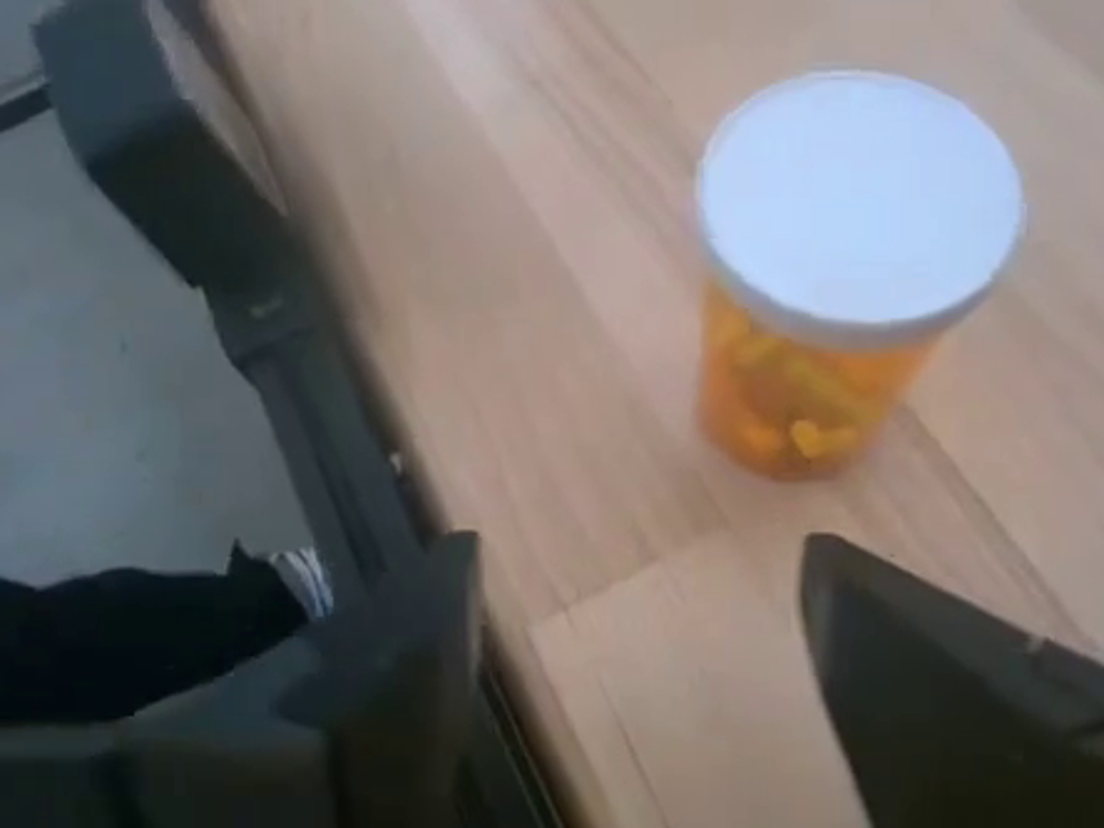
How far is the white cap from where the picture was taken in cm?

Looks like 10.6cm.

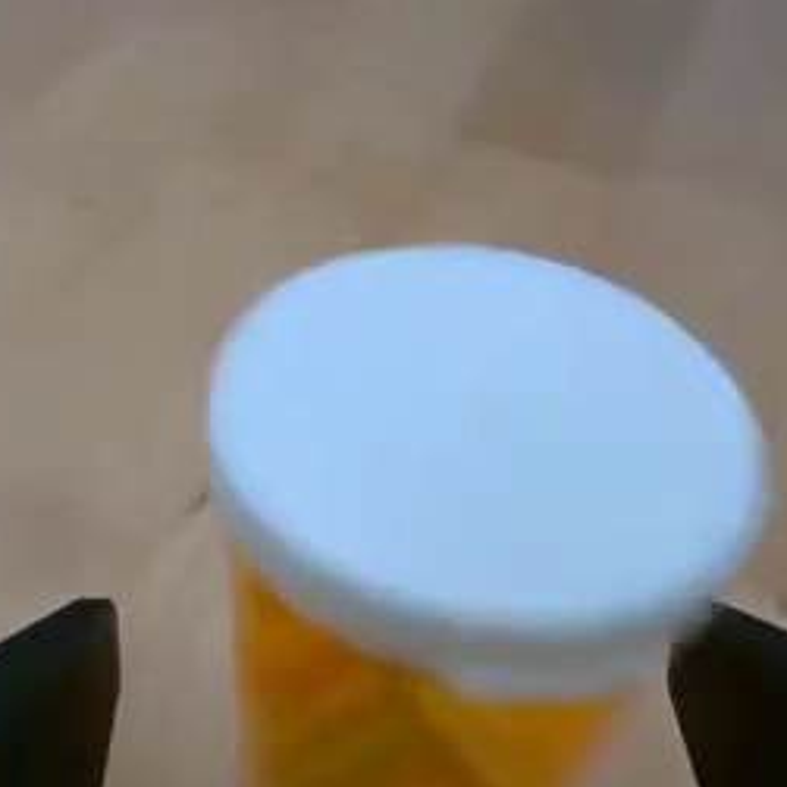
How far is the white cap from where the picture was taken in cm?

Looks like 7.8cm.

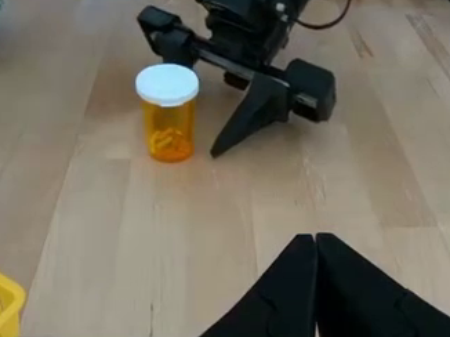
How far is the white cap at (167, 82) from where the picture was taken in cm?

Looks like 32.4cm.

